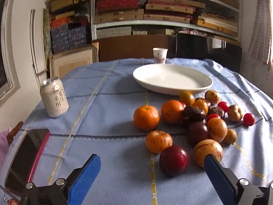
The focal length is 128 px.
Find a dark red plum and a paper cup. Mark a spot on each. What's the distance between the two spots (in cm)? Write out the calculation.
Dark red plum: pixel (173, 163), depth ≈ 14.6 cm
Paper cup: pixel (160, 55), depth ≈ 55.5 cm
Gap across the image ≈ 36.3 cm
Depth gap = 55.5 − 14.6 = 40.9 cm
Distance = √(gap across the image² + depth gap²) = √(36.3² + 40.9²) = 54.7 cm
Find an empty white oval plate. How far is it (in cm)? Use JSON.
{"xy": [172, 79], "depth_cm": 42.9}
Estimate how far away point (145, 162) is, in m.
0.177
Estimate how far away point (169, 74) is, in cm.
46.3
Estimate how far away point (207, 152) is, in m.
0.154
